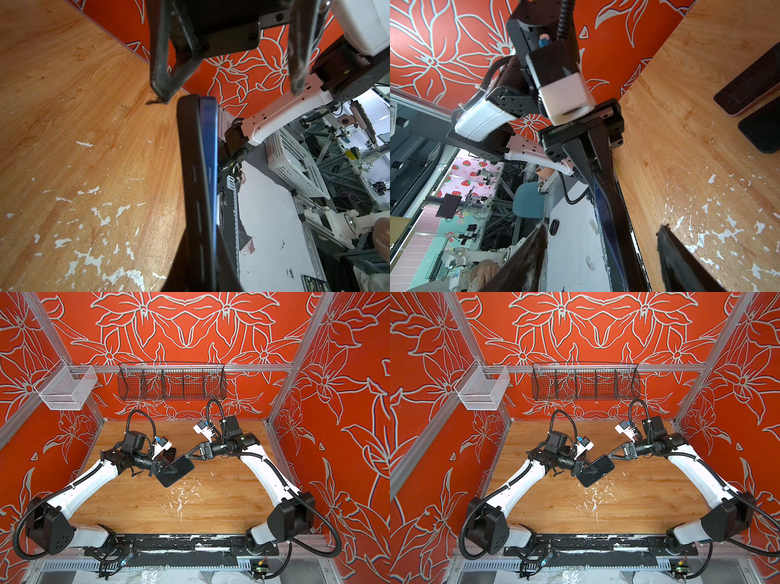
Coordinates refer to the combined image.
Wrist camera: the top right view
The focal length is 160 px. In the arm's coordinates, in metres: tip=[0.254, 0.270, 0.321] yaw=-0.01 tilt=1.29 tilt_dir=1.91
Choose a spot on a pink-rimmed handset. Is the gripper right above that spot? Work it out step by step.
Pink-rimmed handset: pixel (767, 78)
Going straight down, the gripper lands at: (753, 259)
Offset right in the image ≈ 0.151 m
Offset up in the image ≈ 0.262 m
Image right, in the arm's axes = (cos(yaw), sin(yaw)) = (cos(-0.01), sin(-0.01)) = (1.000, -0.010)
Image up, in the arm's axes = (-sin(yaw), cos(yaw)) = (0.010, 1.000)
Move = offset right * image right + offset up * image up = 0.151 * (1.000, -0.010) + 0.262 * (0.010, 1.000) = (0.154, 0.260) m
New position = tip + move = (0.254, 0.270) + (0.154, 0.260) = (0.408, 0.530) m
Distance to move = sqrt(0.154^2 + 0.260^2) = 0.302 m
Lined up (within 0.02 m)? 0.302 >= 0.02, so no
